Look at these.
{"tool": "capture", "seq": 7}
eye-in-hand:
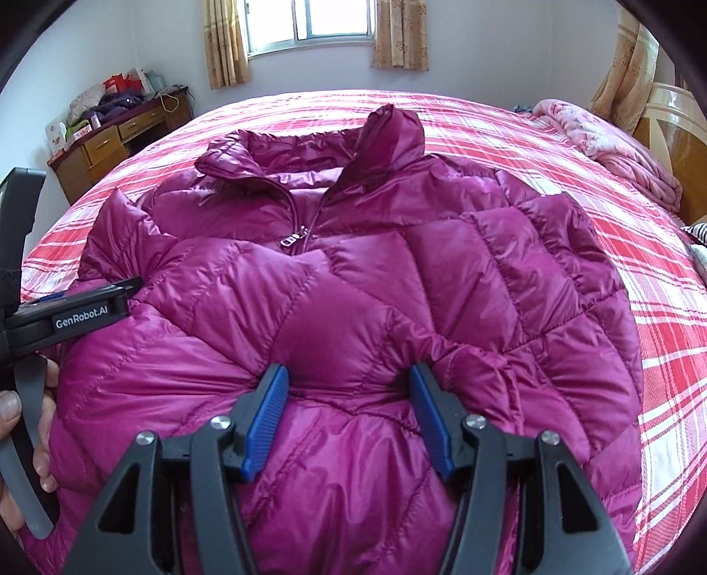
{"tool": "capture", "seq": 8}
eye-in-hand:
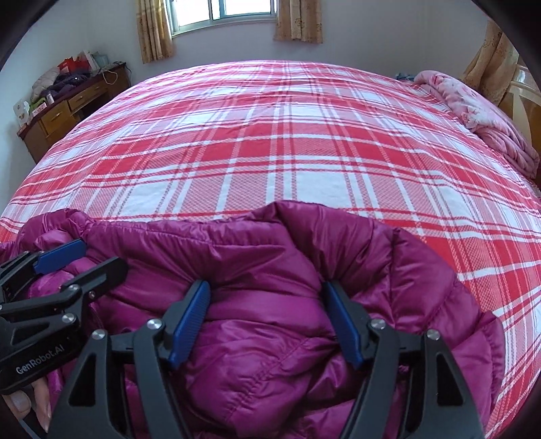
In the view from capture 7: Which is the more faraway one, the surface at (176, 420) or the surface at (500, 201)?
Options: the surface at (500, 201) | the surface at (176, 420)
the surface at (500, 201)
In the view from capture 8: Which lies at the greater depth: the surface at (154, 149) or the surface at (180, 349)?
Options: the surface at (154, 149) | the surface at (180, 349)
the surface at (154, 149)
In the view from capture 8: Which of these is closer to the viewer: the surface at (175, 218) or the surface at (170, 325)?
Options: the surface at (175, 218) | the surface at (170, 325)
the surface at (170, 325)
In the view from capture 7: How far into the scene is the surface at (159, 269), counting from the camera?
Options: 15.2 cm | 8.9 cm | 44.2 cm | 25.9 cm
15.2 cm
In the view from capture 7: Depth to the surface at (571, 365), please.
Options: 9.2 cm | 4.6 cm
9.2 cm
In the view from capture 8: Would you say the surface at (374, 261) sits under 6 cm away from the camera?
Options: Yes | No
No
